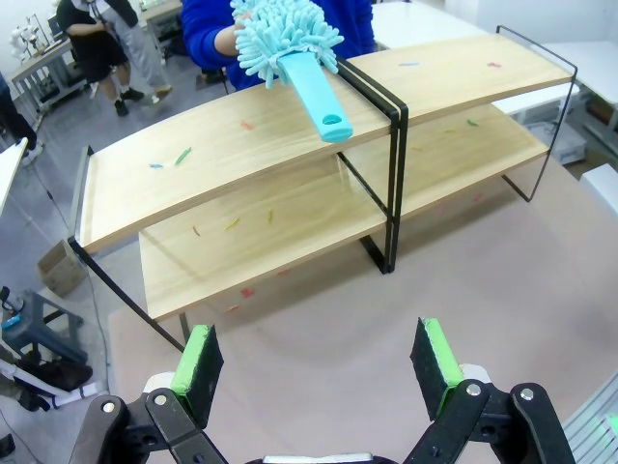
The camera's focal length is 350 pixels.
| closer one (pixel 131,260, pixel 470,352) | pixel 470,352 |
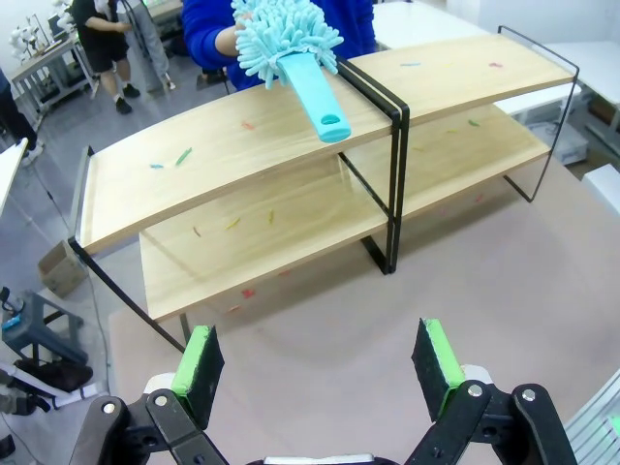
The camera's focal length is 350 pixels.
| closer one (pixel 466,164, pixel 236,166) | pixel 236,166 |
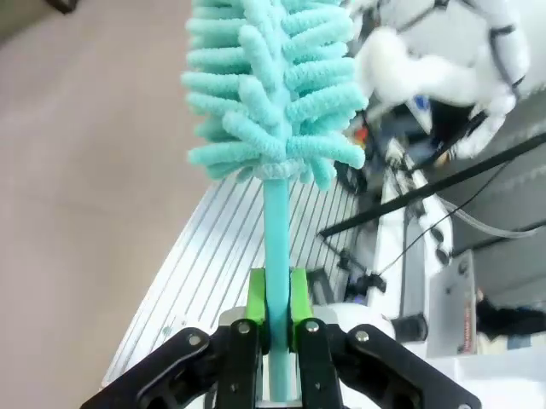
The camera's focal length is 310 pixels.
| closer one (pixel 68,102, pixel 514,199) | pixel 68,102 |
